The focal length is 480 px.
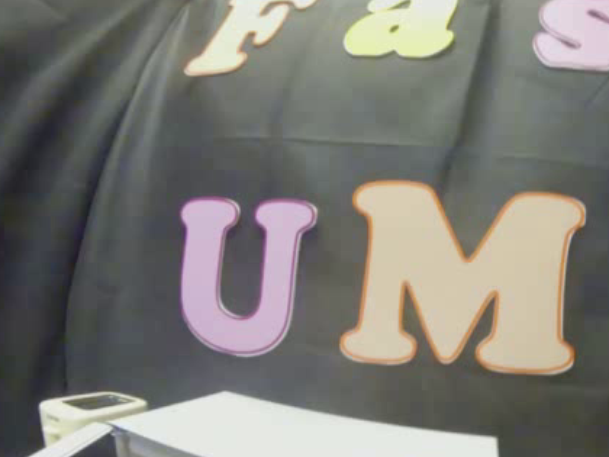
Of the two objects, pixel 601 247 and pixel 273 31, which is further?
pixel 273 31

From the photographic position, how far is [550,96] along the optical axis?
69.5cm

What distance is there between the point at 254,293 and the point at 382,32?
0.610 meters

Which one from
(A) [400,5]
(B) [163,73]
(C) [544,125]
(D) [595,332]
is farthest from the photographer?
(B) [163,73]

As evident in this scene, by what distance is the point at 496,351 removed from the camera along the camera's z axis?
0.627m

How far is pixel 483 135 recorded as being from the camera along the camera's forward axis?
0.723 meters

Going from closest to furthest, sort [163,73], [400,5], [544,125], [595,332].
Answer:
[595,332], [544,125], [400,5], [163,73]

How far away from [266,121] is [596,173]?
611mm

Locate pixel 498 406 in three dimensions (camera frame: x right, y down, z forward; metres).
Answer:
(0.278, 0.310, 0.611)

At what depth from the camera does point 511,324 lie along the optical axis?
628 mm

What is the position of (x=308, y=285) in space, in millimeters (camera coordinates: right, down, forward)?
(5, 104, 773)

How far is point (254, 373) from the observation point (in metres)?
0.777

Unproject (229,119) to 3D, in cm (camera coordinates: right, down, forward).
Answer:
(-16.8, -24.4, 92.3)

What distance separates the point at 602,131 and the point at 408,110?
1.116ft

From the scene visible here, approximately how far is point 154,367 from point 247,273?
30.1 cm

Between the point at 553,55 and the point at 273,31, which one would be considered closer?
the point at 553,55

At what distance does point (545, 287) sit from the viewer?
24.35 inches

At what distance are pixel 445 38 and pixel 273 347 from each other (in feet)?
2.325

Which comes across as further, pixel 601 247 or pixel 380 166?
pixel 380 166

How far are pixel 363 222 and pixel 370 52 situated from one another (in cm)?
39.3

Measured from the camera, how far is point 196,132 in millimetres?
950

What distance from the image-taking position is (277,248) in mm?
801

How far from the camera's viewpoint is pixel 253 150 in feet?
2.883
